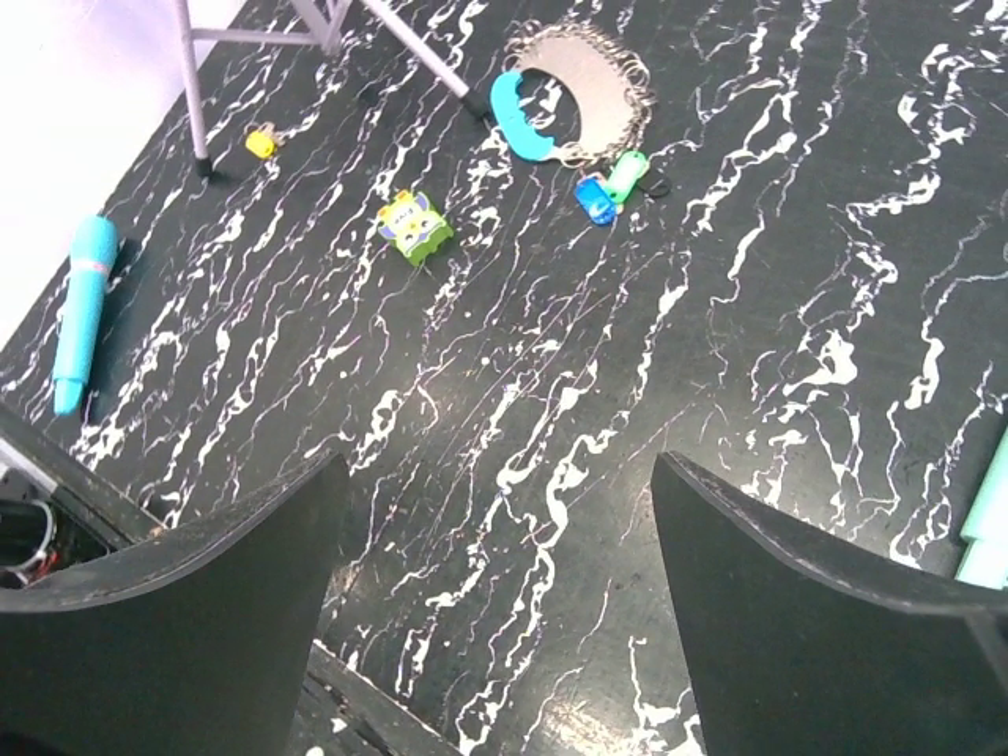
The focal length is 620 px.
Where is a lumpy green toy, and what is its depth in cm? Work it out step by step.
Position in the image: (411, 224)
Edges: (394, 242), (433, 207)
Size in pixels = √((433 − 394)² + (242 − 207)²) = 52 px
True size ≈ 4.8 cm
Distance = focal length × true size / size in pixels = 620 × 4.8 / 52 = 57.2 cm
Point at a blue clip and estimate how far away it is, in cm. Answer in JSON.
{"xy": [592, 197], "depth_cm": 53.2}
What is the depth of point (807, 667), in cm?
7.5
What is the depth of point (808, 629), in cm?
7.4
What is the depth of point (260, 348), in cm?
60.1
